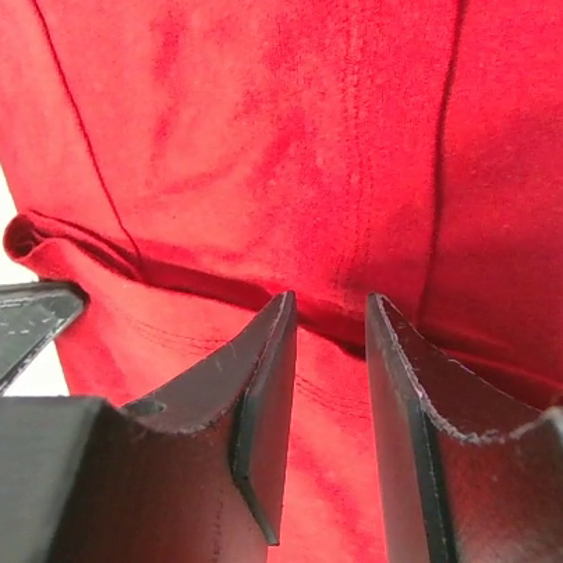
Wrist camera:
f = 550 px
- the red cloth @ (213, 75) forward separation from the gripper tips along the gripper's axis: 5.1 centimeters
- the red cloth left-right relation to gripper: left
